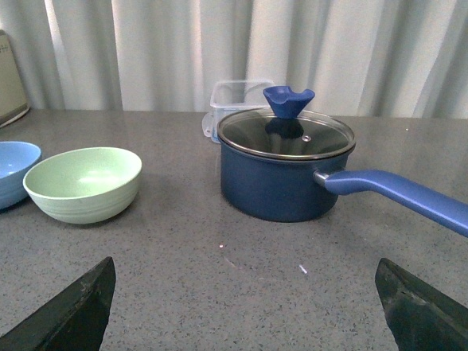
Operator: Please say whether the blue handle at pixel (444, 210) lies to the right of the robot's hand. Reply YES or NO.
Robot: YES
Operator: Estimate how much forward motion is left before the fingertips come level with the blue handle at pixel (444, 210). Reply in plain English.
Robot: 12.5 cm or so.
